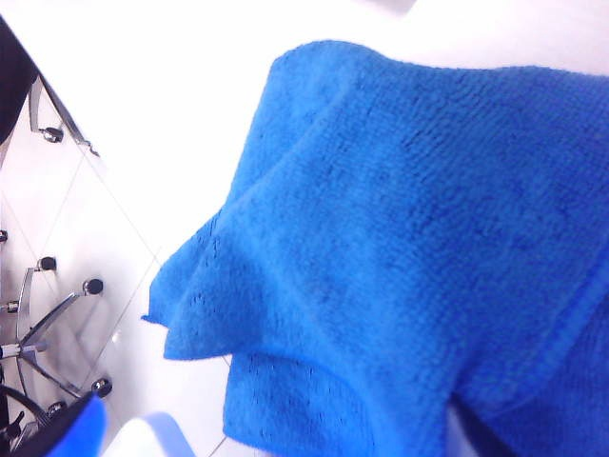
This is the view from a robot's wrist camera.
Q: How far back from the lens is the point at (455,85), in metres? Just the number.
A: 0.148
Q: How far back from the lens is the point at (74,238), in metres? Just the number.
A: 1.732
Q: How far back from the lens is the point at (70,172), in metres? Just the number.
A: 1.739
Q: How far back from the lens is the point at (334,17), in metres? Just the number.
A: 0.218
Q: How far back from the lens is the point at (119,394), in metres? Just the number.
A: 1.564
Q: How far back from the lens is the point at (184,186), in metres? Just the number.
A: 0.287
